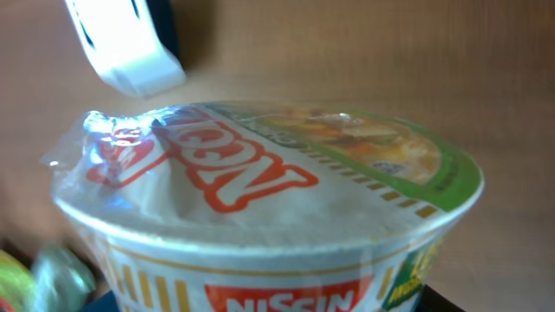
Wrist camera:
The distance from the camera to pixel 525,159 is 0.230 metres.
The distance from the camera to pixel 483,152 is 0.240 metres.
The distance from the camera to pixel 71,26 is 0.405 metres.
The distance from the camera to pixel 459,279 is 0.236 metres.
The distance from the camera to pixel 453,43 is 0.255 metres.
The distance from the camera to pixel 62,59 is 0.404 metres.
